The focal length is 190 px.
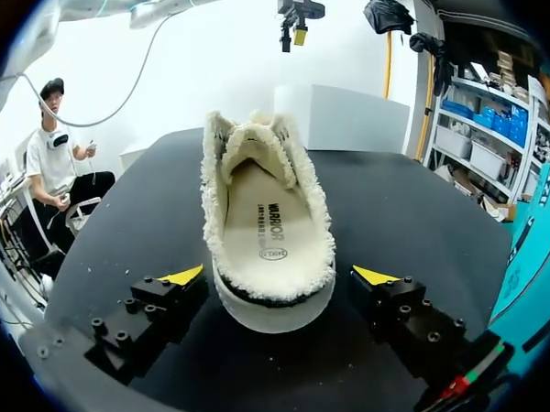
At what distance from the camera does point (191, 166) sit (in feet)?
1.002

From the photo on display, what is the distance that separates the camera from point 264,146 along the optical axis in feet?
0.502

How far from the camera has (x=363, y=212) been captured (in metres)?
0.203

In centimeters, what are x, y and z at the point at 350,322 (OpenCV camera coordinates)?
(4.8, 7.5, 10.0)

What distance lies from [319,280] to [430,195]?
0.299 m

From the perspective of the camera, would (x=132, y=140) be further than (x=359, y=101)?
Yes

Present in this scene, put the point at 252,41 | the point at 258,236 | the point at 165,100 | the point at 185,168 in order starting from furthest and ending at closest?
1. the point at 165,100
2. the point at 252,41
3. the point at 185,168
4. the point at 258,236

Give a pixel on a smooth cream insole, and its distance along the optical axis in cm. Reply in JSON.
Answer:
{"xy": [265, 213], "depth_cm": 15.7}

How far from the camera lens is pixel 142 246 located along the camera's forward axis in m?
0.147

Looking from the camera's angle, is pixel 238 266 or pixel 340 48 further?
pixel 340 48

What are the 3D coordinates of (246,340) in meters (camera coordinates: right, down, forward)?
(-0.017, 0.078, 0.092)

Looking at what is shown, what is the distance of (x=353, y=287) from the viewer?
0.095 meters

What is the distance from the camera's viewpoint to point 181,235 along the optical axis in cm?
16.3

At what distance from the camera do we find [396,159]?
0.390 meters

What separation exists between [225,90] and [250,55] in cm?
32.8

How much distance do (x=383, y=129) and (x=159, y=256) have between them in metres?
0.499

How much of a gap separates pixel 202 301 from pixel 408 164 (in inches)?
18.79

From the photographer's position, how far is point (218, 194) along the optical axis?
119 mm
